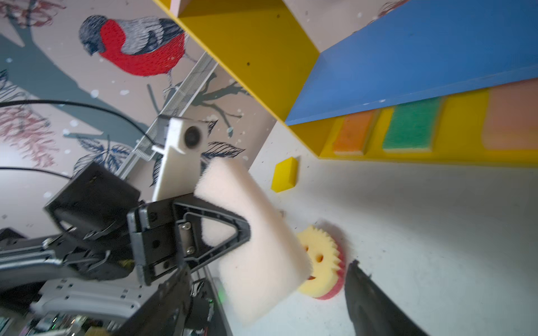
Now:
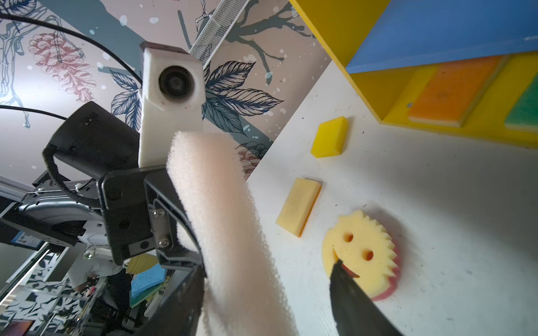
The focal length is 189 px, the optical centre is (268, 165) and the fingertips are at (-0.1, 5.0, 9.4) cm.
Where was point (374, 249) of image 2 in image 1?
[323, 252]
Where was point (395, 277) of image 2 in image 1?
[341, 270]
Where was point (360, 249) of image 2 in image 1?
[314, 255]
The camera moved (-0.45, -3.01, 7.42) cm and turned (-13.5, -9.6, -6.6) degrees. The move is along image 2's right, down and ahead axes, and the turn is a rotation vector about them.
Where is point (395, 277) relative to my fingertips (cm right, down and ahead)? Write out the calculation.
Same point in image 1: (341, 270)
Lens distortion: small
Without the rotation = (341, 270) rotated by (13.5, 9.6, 6.6) degrees = (360, 232)
Disparity in y = 232 - 277 = -45 px
Pixels from centre = 232 - 165 = 67 px
Depth = (focal length * move down - pixels from centre * move ahead) / disparity = (189 * (-3.01) - 67 * 7.42) / (-45) = (-568.89 - 497.14) / (-45) = -1066.03 / (-45) = 23.7 cm
Right of the camera ~ 15.9 cm
Down from the camera ~ 13.2 cm
From the fingertips = (right, down, depth) - fingertips = (15.9, 13.2, 23.7) - (-0.1, 5.0, 9.4) = (16.0, 8.2, 14.3) cm
Would closing now pinch that exact spot? no
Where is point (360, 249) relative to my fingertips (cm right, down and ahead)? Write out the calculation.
Same point in image 1: (314, 255)
Lens distortion: small
Without the rotation = (314, 255) rotated by (13.5, 9.6, 6.6) degrees = (336, 214)
Disparity in y = 214 - 249 = -35 px
Pixels from centre = 214 - 165 = 49 px
Depth = (focal length * move down - pixels from centre * move ahead) / disparity = (189 * (-3.01) - 49 * 7.42) / (-35) = (-568.89 - 363.58) / (-35) = -932.47 / (-35) = 26.6 cm
Right of the camera ~ 13.1 cm
Down from the camera ~ 11.1 cm
From the fingertips = (right, down, depth) - fingertips = (13.1, 11.1, 26.6) - (-0.1, 5.0, 9.4) = (13.2, 6.1, 17.2) cm
Would closing now pinch that exact spot? no
